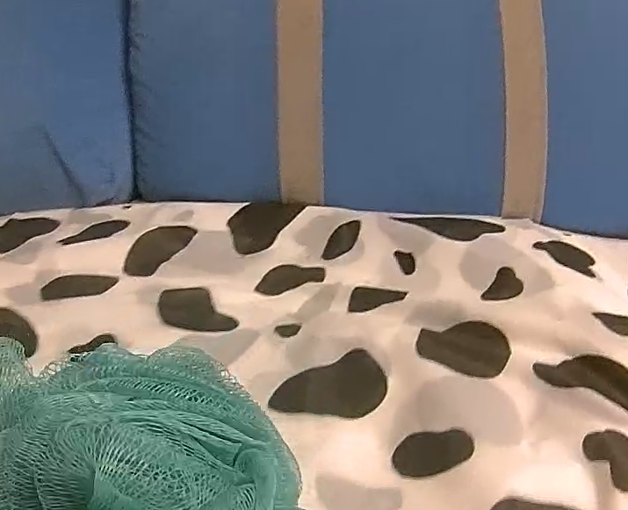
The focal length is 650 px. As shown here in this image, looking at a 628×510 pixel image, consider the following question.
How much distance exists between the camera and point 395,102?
0.623 m

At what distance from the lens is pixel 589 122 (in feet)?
1.959

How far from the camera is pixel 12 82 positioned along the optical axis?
0.664 meters

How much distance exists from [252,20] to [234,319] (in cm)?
30.8

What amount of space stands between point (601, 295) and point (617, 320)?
42 mm

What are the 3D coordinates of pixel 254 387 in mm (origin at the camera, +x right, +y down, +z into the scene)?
(-40, 90, 440)

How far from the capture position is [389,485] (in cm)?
34.6

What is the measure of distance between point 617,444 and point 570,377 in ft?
0.240

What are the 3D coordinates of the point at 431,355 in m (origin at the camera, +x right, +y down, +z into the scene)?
(0.084, 0.067, 0.457)

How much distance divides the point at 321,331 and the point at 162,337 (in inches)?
4.80

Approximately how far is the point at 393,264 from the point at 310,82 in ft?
0.647

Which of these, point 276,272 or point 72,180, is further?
point 72,180

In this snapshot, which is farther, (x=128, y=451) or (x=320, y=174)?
(x=320, y=174)

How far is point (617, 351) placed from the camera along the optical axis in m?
0.431

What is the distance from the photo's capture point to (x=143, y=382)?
138 millimetres

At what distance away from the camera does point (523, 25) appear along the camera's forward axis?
23.27 inches

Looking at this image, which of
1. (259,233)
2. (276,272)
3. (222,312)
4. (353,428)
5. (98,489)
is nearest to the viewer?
(98,489)

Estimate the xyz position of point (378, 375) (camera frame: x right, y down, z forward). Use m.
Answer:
(0.044, 0.080, 0.442)

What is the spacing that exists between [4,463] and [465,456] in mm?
285

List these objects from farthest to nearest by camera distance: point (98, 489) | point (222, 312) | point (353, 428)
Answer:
point (222, 312), point (353, 428), point (98, 489)

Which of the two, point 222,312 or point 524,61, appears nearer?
point 222,312

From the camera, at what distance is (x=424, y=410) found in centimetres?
40.2

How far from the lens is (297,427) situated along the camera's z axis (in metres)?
0.400
